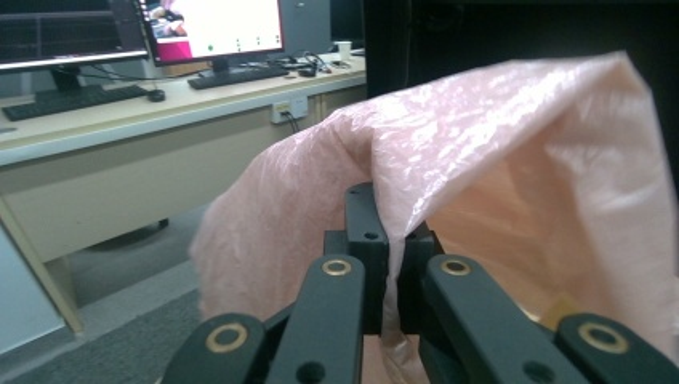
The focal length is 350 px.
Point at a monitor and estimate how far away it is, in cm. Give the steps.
Location: (215, 31)
Edges: (146, 35), (282, 35)
Apparent size = 282 - 146 = 136 px
Physical size ~ 60.2 cm
Depth = focal length * physical size / apparent size = 350 * 60.2 / 136 = 154.9 cm
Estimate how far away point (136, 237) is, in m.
1.743
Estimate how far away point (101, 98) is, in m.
1.252
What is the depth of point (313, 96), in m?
1.537
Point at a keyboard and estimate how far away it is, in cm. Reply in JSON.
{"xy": [103, 96], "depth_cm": 126.5}
